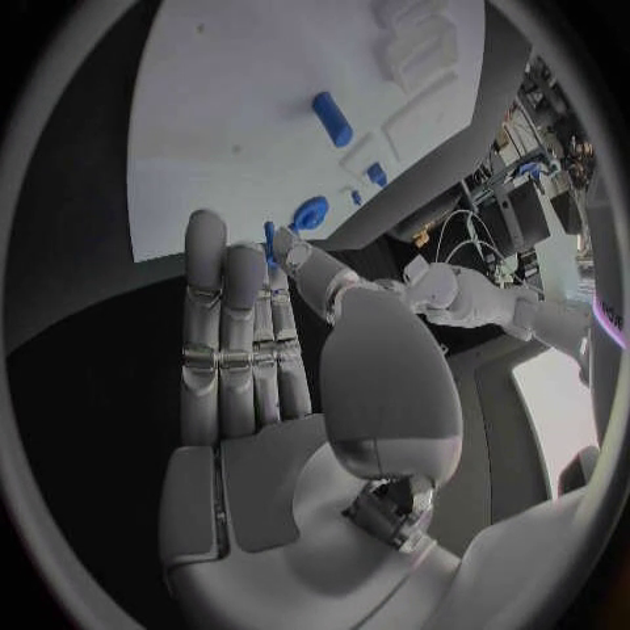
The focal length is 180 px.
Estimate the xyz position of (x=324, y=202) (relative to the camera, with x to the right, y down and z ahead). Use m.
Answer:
(0.023, -0.140, 0.255)

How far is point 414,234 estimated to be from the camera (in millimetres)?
1443

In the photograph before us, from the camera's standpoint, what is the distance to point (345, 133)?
9.6 centimetres

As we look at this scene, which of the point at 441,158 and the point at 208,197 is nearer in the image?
the point at 208,197

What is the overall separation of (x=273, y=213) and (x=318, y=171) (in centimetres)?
7.8

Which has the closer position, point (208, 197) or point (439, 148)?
point (208, 197)

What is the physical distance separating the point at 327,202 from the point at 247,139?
174 mm

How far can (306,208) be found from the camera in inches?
9.71

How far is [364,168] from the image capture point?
0.225 m

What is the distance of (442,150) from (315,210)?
29.9cm

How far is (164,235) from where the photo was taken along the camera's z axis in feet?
0.471

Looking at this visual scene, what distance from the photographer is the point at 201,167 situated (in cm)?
11.0

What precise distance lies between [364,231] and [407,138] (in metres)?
0.385

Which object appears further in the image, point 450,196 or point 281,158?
point 450,196

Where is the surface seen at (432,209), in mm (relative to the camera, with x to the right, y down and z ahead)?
(965, -664, 1102)

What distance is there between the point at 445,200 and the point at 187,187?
1545 mm

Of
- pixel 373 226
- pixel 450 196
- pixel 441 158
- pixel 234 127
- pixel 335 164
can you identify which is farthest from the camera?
pixel 450 196

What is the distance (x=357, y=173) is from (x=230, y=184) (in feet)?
0.612

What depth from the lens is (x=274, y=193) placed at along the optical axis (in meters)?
0.196

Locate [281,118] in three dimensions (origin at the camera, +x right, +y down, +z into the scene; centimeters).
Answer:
(-2.3, -12.7, 10.8)

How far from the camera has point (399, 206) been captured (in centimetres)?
47.5

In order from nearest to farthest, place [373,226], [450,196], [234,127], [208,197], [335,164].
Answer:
[234,127]
[208,197]
[335,164]
[373,226]
[450,196]

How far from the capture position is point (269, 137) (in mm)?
120
